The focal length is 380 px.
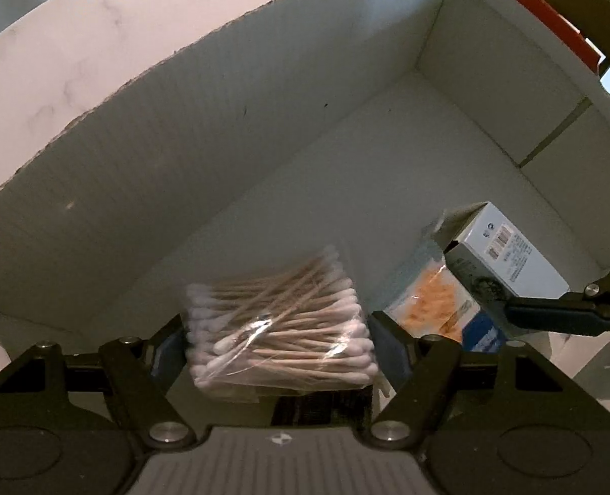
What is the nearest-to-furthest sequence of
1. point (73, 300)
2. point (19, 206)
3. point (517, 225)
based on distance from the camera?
point (19, 206), point (73, 300), point (517, 225)

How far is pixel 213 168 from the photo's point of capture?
157mm

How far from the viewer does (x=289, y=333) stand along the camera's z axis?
125mm

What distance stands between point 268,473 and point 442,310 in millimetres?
146

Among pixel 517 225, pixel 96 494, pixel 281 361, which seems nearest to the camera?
pixel 96 494

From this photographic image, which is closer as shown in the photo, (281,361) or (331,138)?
(281,361)

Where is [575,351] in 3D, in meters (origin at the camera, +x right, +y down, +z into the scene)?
(0.178, 0.070, 0.194)

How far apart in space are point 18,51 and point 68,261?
0.263m

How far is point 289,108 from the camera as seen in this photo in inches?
6.47

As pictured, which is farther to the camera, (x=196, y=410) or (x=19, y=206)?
(x=196, y=410)

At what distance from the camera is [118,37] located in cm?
23.7

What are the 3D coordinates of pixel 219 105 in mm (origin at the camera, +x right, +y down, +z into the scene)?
(-31, -51, 128)

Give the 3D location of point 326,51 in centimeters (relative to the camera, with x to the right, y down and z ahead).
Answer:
(1.0, -8.4, 14.8)

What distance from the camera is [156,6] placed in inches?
9.78

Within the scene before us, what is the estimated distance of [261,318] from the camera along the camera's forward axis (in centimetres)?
12.7

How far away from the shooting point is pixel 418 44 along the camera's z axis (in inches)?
7.92

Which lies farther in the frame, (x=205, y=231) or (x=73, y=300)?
(x=205, y=231)

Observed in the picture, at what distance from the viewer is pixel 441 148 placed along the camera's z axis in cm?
21.9

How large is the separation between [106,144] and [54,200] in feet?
0.080

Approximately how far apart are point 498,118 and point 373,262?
0.125m

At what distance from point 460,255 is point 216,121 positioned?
132 millimetres

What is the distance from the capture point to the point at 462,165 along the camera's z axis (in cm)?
21.7

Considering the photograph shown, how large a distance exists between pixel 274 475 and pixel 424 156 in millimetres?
204
